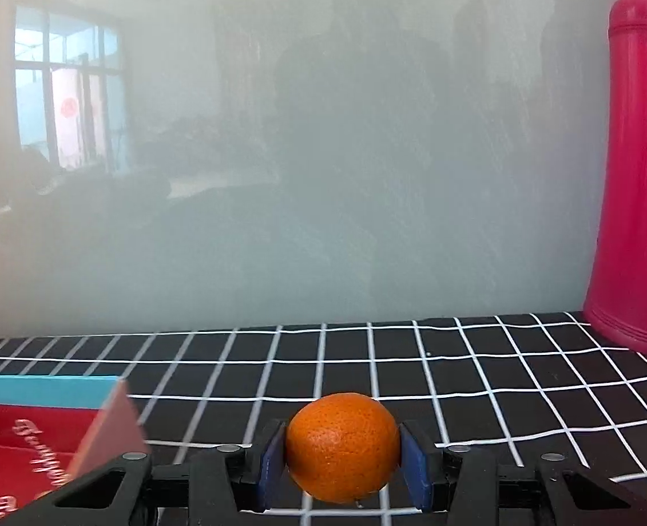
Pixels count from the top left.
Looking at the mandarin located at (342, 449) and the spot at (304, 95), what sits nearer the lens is the mandarin located at (342, 449).
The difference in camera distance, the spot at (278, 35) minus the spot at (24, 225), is -5 cm.
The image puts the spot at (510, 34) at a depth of 33 cm.
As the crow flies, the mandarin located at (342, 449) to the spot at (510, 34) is 38 cm.
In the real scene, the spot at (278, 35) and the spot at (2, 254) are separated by 39 cm, point to point.
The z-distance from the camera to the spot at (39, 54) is 34 cm.
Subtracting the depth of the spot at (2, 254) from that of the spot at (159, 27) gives -7 cm.
